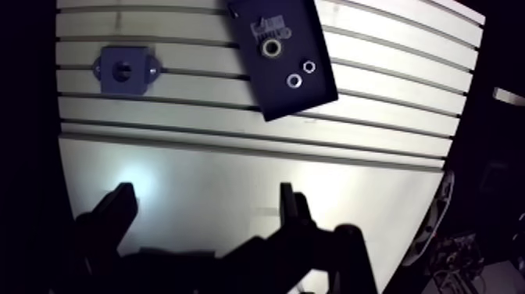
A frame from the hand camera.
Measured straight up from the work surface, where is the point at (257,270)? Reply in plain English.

It's 16in up.

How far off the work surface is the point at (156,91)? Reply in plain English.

It's 0in up.

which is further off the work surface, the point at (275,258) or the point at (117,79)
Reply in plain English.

The point at (275,258) is higher.

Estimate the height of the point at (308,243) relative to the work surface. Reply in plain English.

Its height is 15in.

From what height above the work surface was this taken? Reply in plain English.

The camera is at 19in.

